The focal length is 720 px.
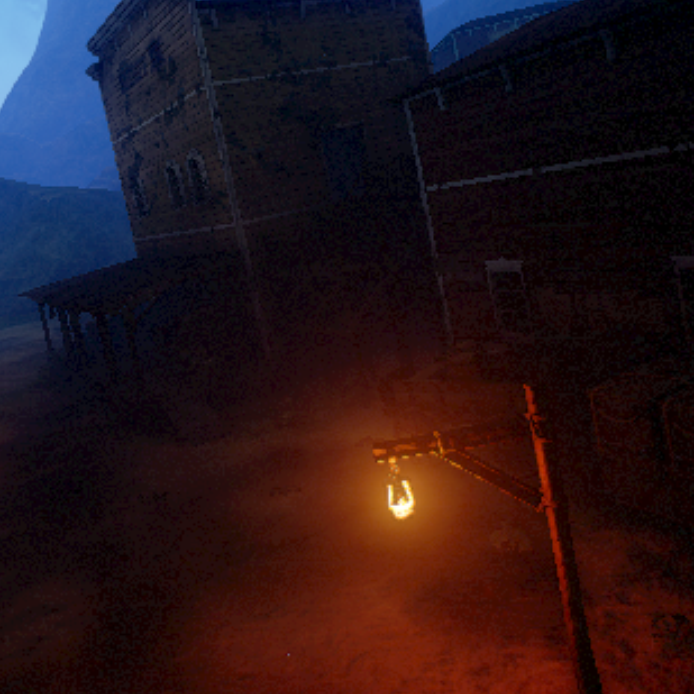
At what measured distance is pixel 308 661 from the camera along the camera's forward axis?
9.29 meters

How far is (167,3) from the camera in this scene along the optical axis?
64.5ft

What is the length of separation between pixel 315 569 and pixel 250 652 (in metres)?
1.97

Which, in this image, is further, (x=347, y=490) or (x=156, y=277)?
(x=156, y=277)

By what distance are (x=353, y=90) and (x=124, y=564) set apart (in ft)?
50.6

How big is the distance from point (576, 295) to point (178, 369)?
1196 centimetres

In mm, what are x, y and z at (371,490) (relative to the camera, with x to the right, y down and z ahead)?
(341, 2508, 13651)

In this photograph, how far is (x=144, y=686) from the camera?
9.22 meters

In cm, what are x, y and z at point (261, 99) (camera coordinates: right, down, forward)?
(-250, -720, 1998)

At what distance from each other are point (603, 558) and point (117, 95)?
2254 centimetres

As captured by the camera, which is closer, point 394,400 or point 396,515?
point 396,515

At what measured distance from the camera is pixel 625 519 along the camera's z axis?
11437 millimetres

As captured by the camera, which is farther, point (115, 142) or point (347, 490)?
point (115, 142)

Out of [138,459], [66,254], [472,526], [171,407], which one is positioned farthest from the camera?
[66,254]

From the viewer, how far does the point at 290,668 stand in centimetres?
918

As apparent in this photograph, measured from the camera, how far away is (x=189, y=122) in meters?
20.7

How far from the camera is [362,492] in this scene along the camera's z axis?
44.7ft

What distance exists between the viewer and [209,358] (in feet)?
65.1

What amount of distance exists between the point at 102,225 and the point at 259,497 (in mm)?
53333

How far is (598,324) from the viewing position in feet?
44.7

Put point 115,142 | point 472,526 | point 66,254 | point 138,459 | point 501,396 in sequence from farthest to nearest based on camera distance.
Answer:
point 66,254 → point 115,142 → point 138,459 → point 501,396 → point 472,526

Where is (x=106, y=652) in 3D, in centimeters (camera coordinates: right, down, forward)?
(-333, 411, 1000)

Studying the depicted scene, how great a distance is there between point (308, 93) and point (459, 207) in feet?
25.8
